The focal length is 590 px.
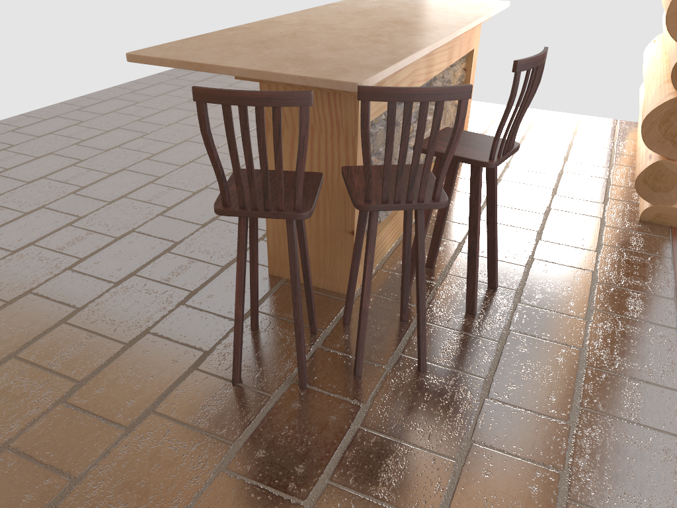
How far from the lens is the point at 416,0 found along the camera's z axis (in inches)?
187

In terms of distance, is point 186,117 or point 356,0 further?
point 186,117

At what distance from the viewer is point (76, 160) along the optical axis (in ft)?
16.3

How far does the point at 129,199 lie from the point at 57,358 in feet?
5.96

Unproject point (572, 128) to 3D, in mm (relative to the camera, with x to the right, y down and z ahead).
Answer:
(2405, -1286, 6016)

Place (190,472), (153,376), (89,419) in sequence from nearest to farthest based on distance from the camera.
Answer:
1. (190,472)
2. (89,419)
3. (153,376)

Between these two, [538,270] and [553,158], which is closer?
[538,270]

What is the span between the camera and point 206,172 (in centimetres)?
479

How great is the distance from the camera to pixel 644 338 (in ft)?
9.73

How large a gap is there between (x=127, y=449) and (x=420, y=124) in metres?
1.67

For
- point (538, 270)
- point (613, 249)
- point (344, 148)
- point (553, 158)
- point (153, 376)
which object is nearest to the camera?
point (153, 376)

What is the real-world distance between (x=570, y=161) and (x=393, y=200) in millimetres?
3443

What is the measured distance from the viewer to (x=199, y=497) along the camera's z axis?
6.91ft

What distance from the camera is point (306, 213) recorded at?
221cm

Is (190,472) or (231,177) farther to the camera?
(231,177)

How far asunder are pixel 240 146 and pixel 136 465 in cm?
361

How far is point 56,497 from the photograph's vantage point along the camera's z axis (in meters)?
2.10

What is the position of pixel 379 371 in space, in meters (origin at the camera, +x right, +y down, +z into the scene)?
(0.19, 0.54, 2.72)

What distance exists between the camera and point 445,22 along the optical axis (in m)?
3.74

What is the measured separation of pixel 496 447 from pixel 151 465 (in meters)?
1.35

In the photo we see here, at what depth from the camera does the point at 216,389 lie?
8.51 feet

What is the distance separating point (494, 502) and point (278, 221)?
1797 millimetres

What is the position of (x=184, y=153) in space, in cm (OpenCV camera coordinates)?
(-136, -88, 517)
